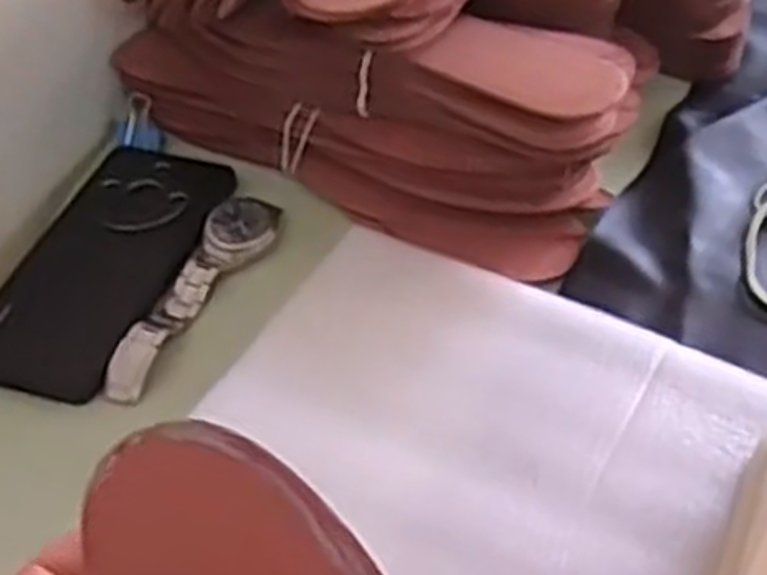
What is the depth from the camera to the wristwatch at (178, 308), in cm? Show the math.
Opposite edges: (271, 204), (102, 398)
Real size across the line of sight ≈ 12.7 cm
Size in pixels = √((271 − 102)² + (398 − 204)²) = 257 px
Focal length ≈ 1100 px
Depth = focal length × real size ÷ size in pixels = 1100 × 12.7 ÷ 257 = 54.4 cm
